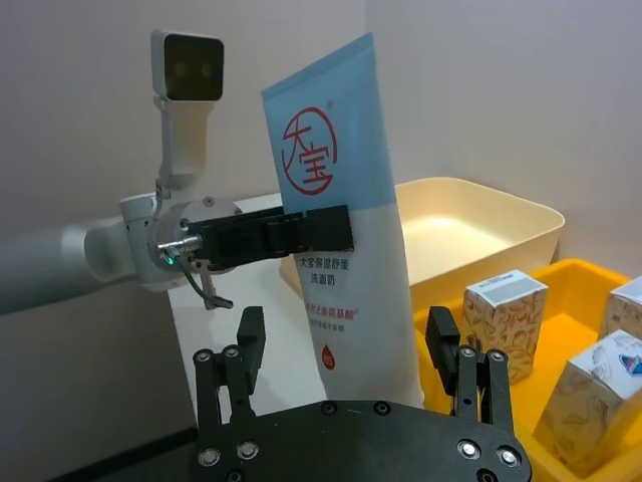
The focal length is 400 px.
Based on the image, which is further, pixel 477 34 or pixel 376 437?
pixel 477 34

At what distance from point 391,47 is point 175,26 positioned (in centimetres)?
40.0

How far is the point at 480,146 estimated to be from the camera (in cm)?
62.5

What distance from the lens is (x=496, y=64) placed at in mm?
560

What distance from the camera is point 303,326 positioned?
1.510 feet

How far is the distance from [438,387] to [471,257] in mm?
312

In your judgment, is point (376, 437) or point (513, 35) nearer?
point (376, 437)

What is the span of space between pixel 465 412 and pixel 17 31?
2.582 feet

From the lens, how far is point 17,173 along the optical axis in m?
0.672

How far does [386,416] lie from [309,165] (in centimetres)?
10.4

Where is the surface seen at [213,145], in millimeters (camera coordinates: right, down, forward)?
(-218, -191, 785)

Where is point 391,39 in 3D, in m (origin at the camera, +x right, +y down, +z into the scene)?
(0.133, -0.389, 0.759)

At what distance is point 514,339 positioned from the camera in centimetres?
33.7

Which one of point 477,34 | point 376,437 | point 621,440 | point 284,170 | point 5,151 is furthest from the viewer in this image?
point 5,151

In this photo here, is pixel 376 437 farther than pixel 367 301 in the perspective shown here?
No

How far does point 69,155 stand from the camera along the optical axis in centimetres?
69.4

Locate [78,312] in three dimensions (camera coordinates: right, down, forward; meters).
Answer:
(-0.492, 0.145, 0.788)

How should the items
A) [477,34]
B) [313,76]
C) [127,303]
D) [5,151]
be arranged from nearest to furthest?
[313,76]
[477,34]
[5,151]
[127,303]

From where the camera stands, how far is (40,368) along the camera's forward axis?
803mm

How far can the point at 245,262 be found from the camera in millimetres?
185

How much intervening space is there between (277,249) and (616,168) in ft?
1.515

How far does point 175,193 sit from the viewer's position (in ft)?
1.030

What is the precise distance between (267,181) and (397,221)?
2.387 ft
